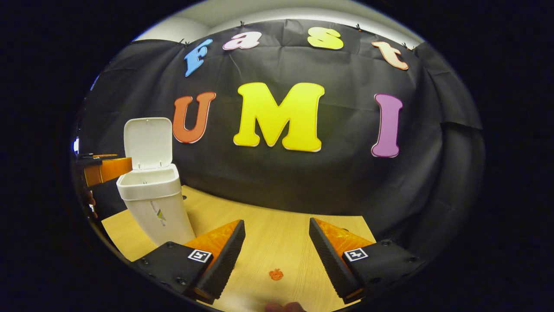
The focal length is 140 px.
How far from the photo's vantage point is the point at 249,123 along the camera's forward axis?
1.671 ft

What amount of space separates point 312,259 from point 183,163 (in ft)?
2.59

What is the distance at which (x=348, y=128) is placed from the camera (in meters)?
0.44

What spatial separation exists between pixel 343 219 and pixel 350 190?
19.6 centimetres

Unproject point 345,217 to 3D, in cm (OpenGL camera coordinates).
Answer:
(34.0, -32.4, -57.6)

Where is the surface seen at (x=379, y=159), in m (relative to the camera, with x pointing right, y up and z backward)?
(0.399, 0.004, -0.431)

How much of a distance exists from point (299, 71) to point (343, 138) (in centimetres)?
34.9

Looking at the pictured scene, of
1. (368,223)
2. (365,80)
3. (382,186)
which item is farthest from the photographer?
(368,223)

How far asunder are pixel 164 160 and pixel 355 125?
728 mm

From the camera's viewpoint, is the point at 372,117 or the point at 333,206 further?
the point at 333,206

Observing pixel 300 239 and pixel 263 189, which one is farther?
pixel 263 189

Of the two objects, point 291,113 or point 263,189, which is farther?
point 263,189

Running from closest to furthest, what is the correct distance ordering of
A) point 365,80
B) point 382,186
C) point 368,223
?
point 365,80 < point 382,186 < point 368,223

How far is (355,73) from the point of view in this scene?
0.40 m

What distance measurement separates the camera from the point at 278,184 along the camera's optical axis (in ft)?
1.83

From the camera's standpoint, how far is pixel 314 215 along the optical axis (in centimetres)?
60.1

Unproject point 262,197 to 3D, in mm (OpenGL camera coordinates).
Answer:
(-69, -194, -604)

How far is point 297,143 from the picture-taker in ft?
1.60

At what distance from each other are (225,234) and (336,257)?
0.318 ft

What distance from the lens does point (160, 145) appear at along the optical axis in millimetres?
374

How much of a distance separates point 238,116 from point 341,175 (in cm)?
48.3

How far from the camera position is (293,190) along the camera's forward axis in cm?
55.6

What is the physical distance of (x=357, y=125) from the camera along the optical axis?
42.7 centimetres
